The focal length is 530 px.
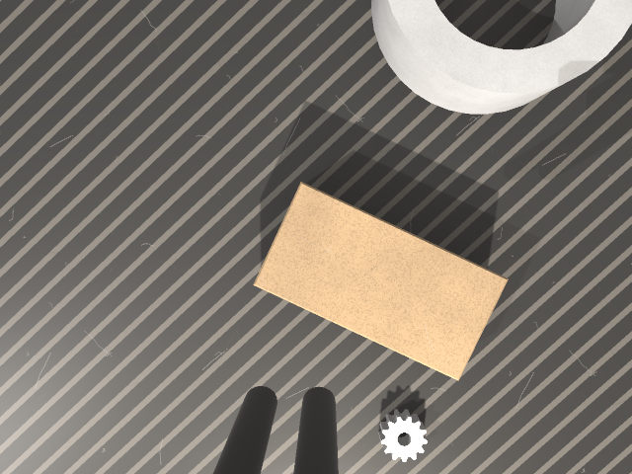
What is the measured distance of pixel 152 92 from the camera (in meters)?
0.273

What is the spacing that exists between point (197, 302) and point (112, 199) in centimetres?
7.0

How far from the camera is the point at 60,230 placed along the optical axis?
27.7cm

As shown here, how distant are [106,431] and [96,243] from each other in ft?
0.331

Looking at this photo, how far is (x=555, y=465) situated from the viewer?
280 mm

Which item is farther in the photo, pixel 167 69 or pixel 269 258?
pixel 167 69

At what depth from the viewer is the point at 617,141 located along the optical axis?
0.271m

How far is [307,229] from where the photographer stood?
9.58 inches

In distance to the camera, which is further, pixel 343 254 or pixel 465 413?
pixel 465 413

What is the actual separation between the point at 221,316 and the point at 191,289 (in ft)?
0.070

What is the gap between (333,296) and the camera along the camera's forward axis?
24.5cm

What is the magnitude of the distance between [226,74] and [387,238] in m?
0.120

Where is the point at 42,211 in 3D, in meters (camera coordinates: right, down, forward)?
(-0.144, -0.013, 0.277)

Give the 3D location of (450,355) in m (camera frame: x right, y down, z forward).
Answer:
(0.063, 0.056, 0.246)

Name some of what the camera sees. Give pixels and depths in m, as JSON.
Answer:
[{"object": "box", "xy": [380, 280], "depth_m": 0.244}, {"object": "gear", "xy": [407, 441], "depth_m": 0.273}]

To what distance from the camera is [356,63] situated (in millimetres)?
271

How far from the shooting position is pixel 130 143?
27.4 cm

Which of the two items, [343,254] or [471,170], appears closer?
[343,254]
